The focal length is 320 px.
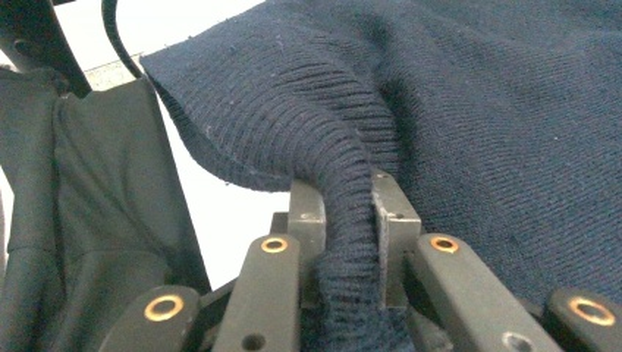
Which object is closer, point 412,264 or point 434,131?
point 412,264

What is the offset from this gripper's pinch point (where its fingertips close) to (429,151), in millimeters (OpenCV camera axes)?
(36, -16, 9)

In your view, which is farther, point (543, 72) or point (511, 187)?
point (543, 72)

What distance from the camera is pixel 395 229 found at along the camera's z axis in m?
0.075

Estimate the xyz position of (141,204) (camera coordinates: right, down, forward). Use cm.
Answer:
(-14.9, 2.6, 28.0)

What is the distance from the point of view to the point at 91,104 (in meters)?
0.306

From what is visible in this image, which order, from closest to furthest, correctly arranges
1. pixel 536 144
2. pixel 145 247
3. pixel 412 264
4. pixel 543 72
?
1. pixel 412 264
2. pixel 536 144
3. pixel 543 72
4. pixel 145 247

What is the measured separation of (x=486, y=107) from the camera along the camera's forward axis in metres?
0.149

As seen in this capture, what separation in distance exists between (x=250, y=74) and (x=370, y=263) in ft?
0.237

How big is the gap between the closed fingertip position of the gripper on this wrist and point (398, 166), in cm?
2.9

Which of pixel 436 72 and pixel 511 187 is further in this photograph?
pixel 436 72

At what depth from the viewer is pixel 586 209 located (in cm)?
12.7

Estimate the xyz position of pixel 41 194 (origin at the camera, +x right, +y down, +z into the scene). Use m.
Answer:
(-0.205, 0.015, 0.242)

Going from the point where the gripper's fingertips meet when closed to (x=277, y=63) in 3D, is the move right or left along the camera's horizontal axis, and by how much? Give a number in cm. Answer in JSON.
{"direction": "left", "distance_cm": 2.0}

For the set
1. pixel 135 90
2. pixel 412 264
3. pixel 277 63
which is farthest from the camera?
pixel 135 90

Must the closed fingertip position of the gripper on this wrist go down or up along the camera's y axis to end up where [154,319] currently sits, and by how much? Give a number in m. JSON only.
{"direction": "down", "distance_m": 0.018}

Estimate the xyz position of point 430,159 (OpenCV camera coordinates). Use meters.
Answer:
(0.045, -0.006, 0.120)

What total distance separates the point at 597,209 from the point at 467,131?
61mm

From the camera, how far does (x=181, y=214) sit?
0.282 metres

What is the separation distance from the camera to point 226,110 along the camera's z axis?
0.103 meters

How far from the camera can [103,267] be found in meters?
0.243

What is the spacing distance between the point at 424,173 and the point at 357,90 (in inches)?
1.57

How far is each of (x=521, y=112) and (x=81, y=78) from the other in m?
0.487

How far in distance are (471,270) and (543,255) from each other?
71 millimetres

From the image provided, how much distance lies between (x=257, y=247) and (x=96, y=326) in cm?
22.7

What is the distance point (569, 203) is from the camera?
0.414 feet

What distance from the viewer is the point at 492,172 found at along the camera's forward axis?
123 mm
